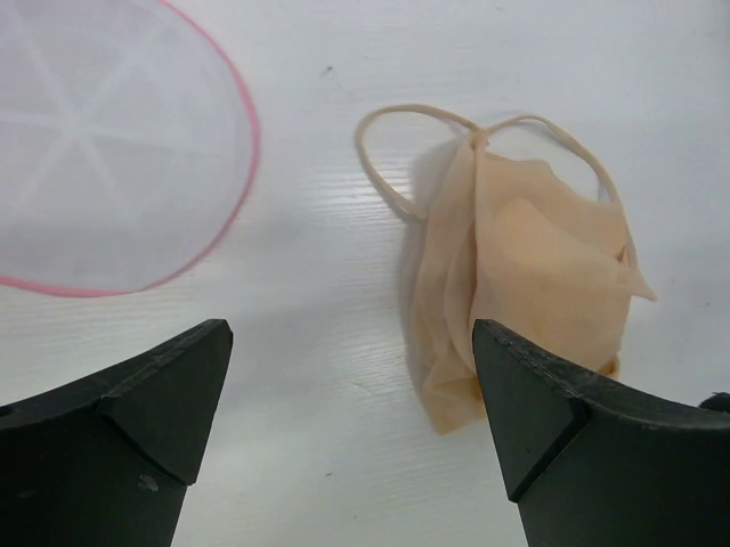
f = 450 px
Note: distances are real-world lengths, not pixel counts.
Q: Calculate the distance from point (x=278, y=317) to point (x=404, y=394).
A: 94 mm.
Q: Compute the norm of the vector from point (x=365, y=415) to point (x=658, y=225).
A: 250 mm.
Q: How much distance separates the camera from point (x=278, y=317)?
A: 260 mm.
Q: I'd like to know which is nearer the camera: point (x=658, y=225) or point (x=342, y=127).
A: Point (x=342, y=127).
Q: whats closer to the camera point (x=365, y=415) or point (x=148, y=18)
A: Point (x=148, y=18).
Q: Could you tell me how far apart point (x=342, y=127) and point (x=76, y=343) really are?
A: 188 mm.
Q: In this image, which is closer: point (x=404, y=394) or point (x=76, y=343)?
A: Point (x=76, y=343).
